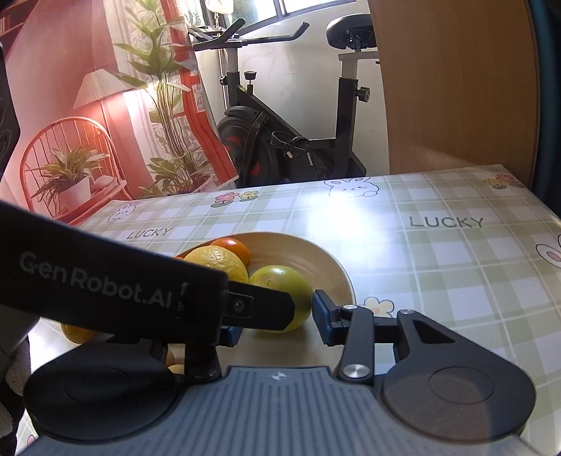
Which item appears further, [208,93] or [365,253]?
[208,93]

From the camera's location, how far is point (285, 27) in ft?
3.153

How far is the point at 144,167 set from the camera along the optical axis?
3.095 feet

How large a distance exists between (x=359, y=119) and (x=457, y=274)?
1056 millimetres

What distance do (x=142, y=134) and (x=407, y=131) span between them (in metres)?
0.943

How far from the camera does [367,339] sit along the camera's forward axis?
0.072 meters

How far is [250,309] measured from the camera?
97mm

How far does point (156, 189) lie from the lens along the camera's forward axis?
0.981m

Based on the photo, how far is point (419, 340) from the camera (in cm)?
6.4

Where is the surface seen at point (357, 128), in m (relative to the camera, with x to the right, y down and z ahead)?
(0.356, -0.467, 1.084)

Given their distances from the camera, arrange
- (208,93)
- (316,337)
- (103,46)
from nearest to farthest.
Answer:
(316,337), (103,46), (208,93)

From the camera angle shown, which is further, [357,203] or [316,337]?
[357,203]

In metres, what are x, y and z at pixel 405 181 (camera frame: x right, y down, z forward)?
(0.180, -0.072, 0.336)

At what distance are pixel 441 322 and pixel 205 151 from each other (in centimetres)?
115.4

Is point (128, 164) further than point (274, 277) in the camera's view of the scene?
Yes

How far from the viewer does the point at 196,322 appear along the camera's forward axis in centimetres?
6.6

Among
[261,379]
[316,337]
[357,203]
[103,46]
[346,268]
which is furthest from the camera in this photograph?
[103,46]

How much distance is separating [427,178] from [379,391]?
1.191ft

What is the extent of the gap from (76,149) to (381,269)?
975mm

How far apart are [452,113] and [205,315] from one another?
484 millimetres

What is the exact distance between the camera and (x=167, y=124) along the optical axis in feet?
3.218

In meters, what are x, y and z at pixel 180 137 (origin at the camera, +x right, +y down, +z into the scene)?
(-0.434, -0.415, 1.046)

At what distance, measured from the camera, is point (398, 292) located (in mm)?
182
